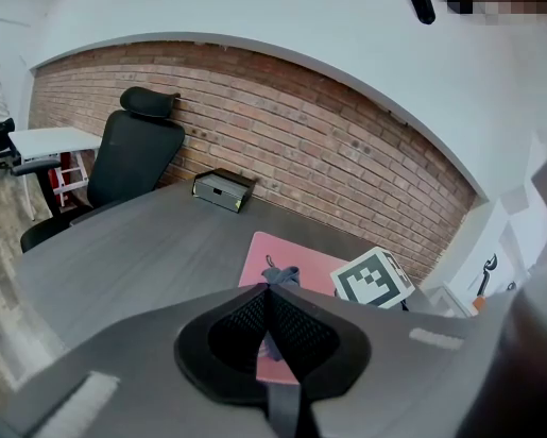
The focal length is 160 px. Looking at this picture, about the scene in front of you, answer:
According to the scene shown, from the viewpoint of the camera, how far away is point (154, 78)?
0.586 metres

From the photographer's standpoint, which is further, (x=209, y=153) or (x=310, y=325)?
(x=209, y=153)

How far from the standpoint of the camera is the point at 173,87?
617 mm

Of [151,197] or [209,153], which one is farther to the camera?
[209,153]

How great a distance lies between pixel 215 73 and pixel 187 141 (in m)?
0.386

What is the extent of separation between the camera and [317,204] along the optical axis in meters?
0.831

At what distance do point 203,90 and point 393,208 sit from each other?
122.8 centimetres

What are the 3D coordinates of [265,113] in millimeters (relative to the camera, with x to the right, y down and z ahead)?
(-37, -503, 670)

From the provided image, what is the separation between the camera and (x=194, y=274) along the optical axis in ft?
0.962

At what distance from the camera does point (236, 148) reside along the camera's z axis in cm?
74.1

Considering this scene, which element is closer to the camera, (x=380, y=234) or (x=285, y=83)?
(x=285, y=83)

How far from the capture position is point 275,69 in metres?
0.579

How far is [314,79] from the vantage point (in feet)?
1.929

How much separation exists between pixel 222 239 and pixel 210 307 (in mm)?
373

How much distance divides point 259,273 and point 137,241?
288mm

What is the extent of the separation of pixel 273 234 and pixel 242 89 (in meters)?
0.696

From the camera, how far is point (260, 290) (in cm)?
9.6

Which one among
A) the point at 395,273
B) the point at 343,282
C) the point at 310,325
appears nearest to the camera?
the point at 310,325

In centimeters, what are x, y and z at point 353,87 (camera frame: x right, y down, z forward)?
(36.5, -58.0, 54.4)

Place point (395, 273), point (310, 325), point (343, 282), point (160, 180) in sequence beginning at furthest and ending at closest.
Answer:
1. point (160, 180)
2. point (343, 282)
3. point (395, 273)
4. point (310, 325)

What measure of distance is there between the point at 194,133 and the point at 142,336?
911 mm

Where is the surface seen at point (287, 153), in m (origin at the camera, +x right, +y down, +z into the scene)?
(0.069, -0.318, 0.740)

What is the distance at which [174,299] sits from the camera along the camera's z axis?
232 millimetres
